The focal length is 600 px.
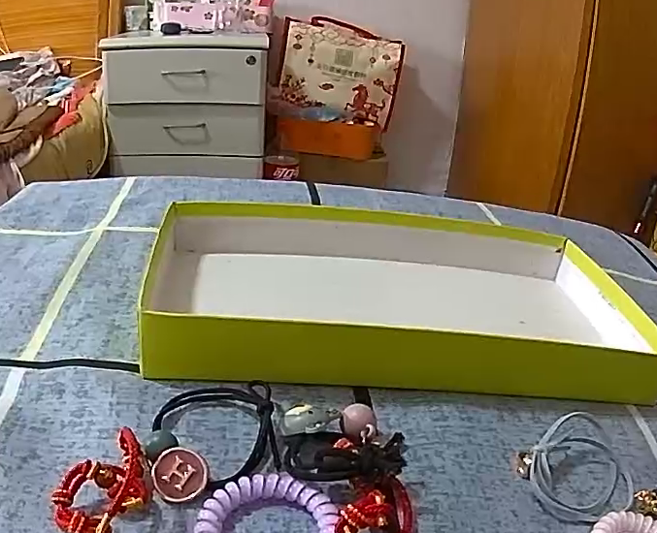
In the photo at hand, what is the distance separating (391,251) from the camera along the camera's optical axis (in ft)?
1.30

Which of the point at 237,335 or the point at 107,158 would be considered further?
the point at 107,158

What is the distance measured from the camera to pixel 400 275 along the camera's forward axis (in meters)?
0.38

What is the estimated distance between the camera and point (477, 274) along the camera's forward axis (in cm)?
40.0

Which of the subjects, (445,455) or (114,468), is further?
(445,455)

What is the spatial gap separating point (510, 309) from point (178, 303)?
200mm

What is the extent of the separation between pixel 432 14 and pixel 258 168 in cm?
82.1

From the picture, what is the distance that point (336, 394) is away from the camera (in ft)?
0.85

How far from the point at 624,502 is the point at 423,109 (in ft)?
5.90

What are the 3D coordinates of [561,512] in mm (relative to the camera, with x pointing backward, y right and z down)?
(-213, 98, 91)

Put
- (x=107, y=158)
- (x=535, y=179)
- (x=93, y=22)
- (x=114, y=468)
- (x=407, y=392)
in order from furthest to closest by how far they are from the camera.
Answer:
(x=93, y=22), (x=107, y=158), (x=535, y=179), (x=407, y=392), (x=114, y=468)

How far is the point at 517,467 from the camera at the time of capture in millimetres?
233

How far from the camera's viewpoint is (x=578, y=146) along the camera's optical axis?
1.14 m

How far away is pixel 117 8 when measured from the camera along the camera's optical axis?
1603mm

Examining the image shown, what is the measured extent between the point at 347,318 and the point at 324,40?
1.51 m

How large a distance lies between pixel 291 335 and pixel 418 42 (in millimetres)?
1768

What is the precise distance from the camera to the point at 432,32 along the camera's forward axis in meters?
1.80

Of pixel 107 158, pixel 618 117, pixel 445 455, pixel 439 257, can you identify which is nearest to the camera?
pixel 445 455

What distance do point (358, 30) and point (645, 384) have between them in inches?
64.43

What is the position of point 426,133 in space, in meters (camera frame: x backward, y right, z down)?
(-1.937, 0.330, -0.449)

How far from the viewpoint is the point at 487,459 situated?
23.3 centimetres

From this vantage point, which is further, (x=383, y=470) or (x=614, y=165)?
(x=614, y=165)

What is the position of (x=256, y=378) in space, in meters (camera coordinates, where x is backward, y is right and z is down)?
(-0.256, -0.031, 0.049)
